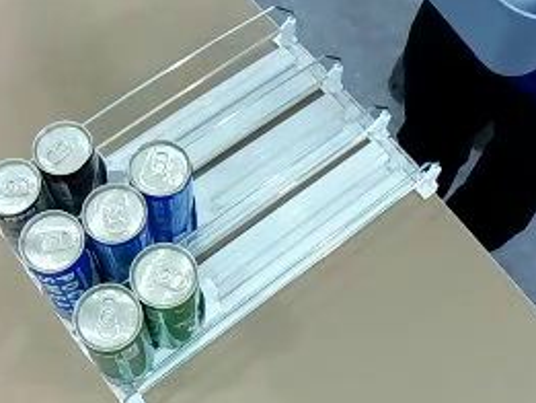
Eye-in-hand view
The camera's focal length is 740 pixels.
If the hand sits mid-frame, which side of it, left or right, has more room to spare because of the blue can at column 116, row 214?
a) left
b) right
b
If you read the photo like a line of English text, does the green can at column 165, row 274 come before or after the middle?
a) before
b) after
a
